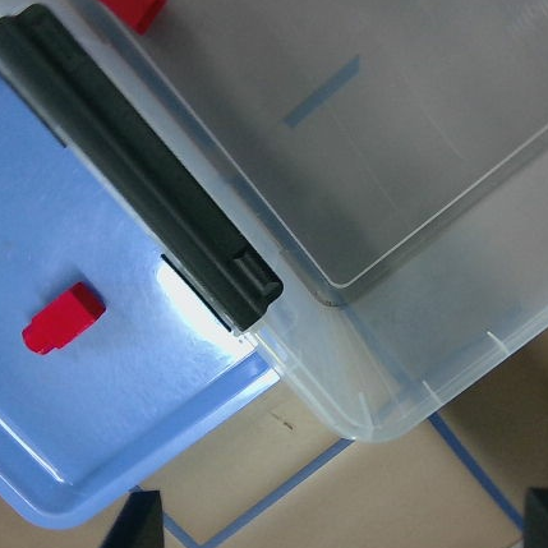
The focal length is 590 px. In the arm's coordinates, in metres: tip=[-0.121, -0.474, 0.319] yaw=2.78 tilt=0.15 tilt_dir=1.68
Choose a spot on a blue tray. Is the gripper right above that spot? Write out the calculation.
Blue tray: pixel (0, 220)
Where the gripper would land: (288, 261)
Gap right in the picture ≈ -0.217 m
Gap up in the picture ≈ 0.036 m
Picture right, in the arm's axes = (cos(yaw), sin(yaw)) = (cos(2.78), sin(2.78)) = (-0.935, 0.354)
Picture up, in the arm's axes = (-sin(yaw), cos(yaw)) = (-0.354, -0.935)
Move = gap right × picture right + gap up × picture up = -0.217 × (-0.935, 0.354) + 0.036 × (-0.354, -0.935) = (0.190, -0.110) m
Target = tip + move = (-0.121, -0.474) + (0.190, -0.110) = (0.069, -0.584) m
Length of the move = √(0.190² + (-0.110)²) = 0.220 m
Lined up (within 0.02 m)? 0.220 ≥ 0.02, so no
